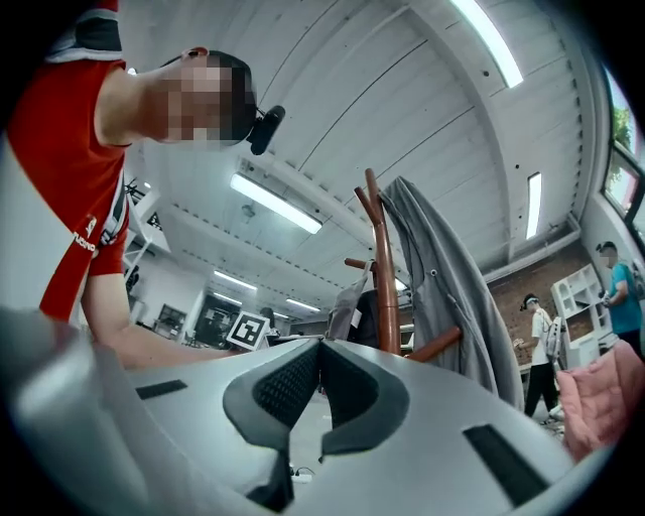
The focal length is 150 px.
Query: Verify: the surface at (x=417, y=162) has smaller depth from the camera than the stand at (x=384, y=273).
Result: Nope
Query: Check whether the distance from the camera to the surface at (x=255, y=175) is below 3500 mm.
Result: Yep
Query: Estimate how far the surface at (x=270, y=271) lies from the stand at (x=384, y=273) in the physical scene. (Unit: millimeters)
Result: 3594 mm
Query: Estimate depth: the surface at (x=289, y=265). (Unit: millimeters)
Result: 3146 mm
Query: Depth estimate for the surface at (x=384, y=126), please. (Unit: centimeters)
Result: 103.3 cm
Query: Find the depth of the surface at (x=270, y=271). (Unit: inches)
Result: 139.3 in
